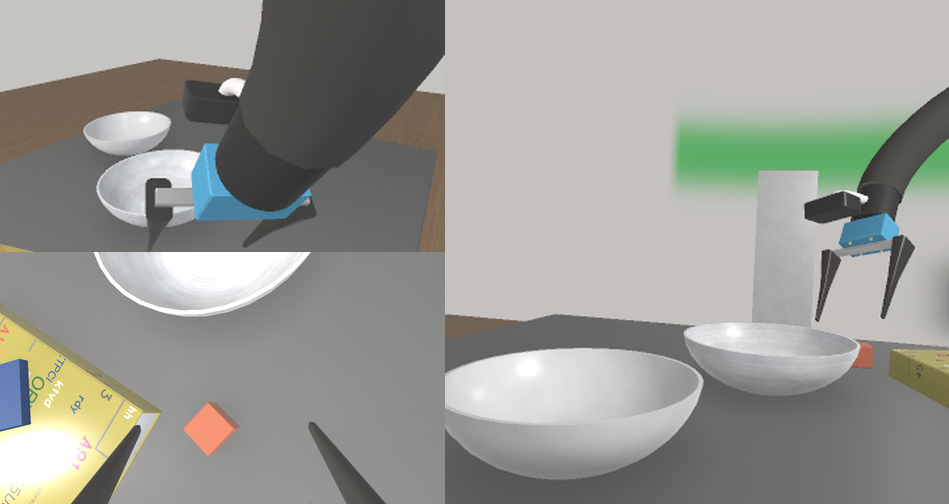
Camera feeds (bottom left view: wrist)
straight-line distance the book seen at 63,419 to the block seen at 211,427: 12.3 cm.
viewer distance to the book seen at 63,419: 18.9 cm.
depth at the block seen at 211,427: 16.9 cm.
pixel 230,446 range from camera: 19.2 cm.
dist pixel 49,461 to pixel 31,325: 14.6 cm.
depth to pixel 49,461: 18.6 cm.
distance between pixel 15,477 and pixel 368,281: 32.9 cm.
